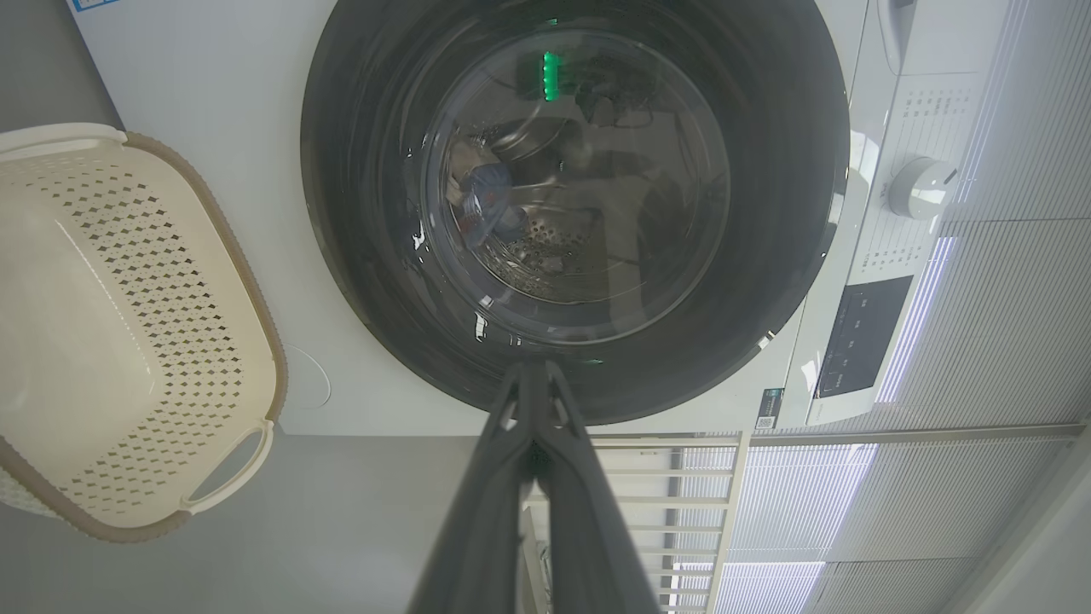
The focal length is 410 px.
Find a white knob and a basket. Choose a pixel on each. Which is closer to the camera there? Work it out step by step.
White knob: pixel (922, 188), depth ~ 35.5 cm
Basket: pixel (141, 356), depth ~ 41.1 cm
Compare the depths: 35.5 < 41.1
Answer: white knob
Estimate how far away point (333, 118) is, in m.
0.341
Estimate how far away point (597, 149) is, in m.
0.412
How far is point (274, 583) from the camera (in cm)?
56.5
